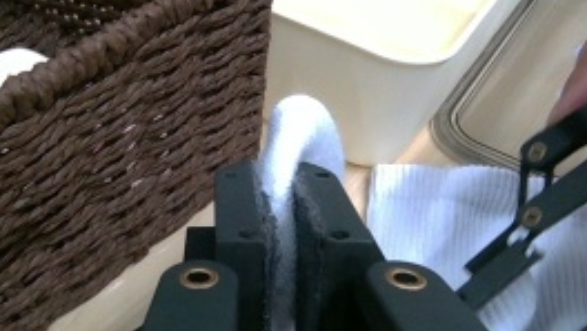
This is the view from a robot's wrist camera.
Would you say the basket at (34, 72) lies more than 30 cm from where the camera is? Nope.
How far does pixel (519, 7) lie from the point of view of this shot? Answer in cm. ~40.4 cm.
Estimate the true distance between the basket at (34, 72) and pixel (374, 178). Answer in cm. ~18.3 cm.
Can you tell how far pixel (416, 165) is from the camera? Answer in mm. ~268 mm.
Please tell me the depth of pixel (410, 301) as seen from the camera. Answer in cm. ~6.9 cm.
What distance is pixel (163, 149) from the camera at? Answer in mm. ~191 mm.
